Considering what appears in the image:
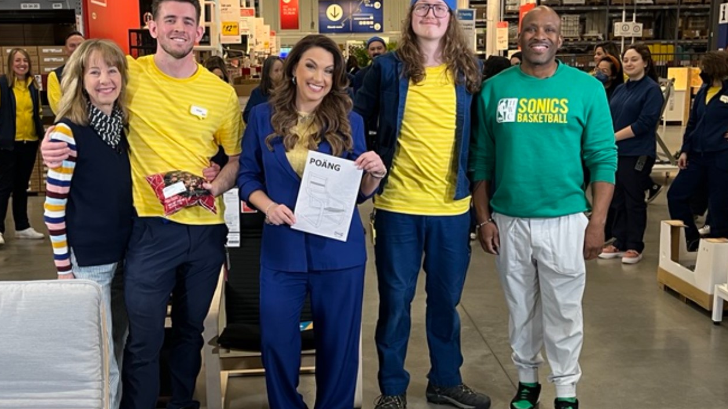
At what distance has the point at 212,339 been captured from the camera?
10.7 feet

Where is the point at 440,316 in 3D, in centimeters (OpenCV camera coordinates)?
(30, 44, 321)

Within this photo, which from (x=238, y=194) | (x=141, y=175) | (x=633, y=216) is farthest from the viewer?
(x=633, y=216)

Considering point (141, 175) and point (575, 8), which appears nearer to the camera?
point (141, 175)

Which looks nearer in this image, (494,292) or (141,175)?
(141,175)

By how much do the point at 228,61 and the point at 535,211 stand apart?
489 inches

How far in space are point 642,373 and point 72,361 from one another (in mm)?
2839

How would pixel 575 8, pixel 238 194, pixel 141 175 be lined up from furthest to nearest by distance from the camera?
pixel 575 8, pixel 238 194, pixel 141 175

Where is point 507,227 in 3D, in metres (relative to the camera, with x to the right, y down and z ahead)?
(0.55, 0.09, 3.09)

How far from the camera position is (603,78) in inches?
258

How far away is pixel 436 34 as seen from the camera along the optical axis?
9.57 ft

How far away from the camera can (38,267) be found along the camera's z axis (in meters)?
5.82

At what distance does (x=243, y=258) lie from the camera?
3.57m

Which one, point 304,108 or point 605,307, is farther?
point 605,307

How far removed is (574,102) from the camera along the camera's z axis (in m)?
2.94

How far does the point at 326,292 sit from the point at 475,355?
1549 mm

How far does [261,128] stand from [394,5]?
108 ft

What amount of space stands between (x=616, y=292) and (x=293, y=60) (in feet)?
10.8

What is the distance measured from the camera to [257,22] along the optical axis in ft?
65.0

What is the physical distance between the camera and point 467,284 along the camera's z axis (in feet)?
18.2

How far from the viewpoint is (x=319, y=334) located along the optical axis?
9.49 ft

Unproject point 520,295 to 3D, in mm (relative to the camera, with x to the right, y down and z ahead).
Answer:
(607, 355, 3152)

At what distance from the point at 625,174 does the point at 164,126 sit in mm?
4157
